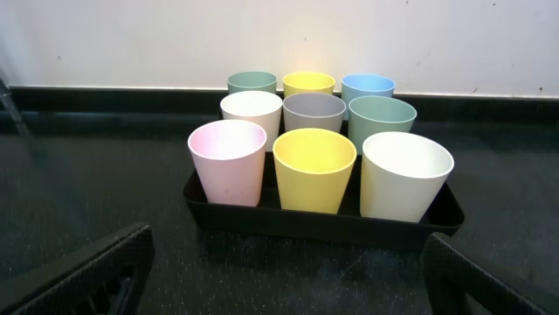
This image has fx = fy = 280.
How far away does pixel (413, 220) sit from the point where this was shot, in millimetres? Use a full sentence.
Pixel (413, 220) sits 276 mm from the camera.
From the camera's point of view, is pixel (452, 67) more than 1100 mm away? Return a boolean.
false
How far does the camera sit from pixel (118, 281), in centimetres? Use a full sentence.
The camera sees pixel (118, 281) at a depth of 7.9 cm.
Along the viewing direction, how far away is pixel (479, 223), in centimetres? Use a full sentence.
Seen from the camera, pixel (479, 223) lies at a depth of 30.7 cm.
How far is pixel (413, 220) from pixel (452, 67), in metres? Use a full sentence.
Pixel (452, 67) lies at a distance from pixel (413, 220) of about 0.407 m.
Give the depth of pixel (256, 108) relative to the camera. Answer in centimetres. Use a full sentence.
Pixel (256, 108) is at a depth of 40.9 cm.
